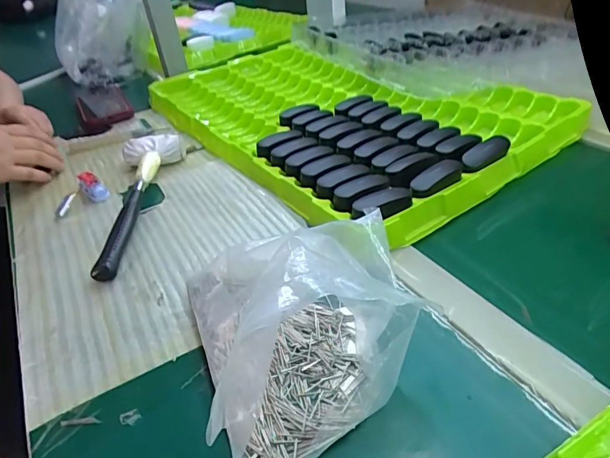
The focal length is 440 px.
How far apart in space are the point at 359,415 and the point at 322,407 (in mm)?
26

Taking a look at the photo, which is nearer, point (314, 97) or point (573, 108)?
point (573, 108)

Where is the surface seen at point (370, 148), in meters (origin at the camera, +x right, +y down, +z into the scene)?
(0.076, -0.093, 0.505)

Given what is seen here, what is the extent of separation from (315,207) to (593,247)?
26.1 cm

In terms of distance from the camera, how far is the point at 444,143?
0.506 meters

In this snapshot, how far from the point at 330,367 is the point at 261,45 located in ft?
2.902

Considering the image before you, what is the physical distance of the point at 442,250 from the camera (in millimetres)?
413

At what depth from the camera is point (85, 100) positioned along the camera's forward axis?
0.946m

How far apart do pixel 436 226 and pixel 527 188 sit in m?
0.127

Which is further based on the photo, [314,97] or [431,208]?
[314,97]

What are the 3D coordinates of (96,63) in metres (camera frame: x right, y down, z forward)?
(-0.411, -0.325, 0.858)

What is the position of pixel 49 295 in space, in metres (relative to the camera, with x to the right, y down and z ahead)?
(-0.243, 0.064, 0.417)

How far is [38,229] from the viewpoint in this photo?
0.507 metres

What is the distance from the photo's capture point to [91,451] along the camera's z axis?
29.2 centimetres

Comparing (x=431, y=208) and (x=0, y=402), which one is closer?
(x=431, y=208)

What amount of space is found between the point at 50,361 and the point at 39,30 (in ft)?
5.409

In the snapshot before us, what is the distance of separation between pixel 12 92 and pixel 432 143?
79.7 cm

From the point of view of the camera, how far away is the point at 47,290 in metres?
0.423

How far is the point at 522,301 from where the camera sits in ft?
1.175

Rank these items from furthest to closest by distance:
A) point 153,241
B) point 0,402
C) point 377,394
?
point 0,402, point 153,241, point 377,394

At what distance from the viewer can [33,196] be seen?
570mm

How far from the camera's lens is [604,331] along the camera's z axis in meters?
0.330

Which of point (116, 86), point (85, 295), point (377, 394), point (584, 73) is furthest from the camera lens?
point (116, 86)
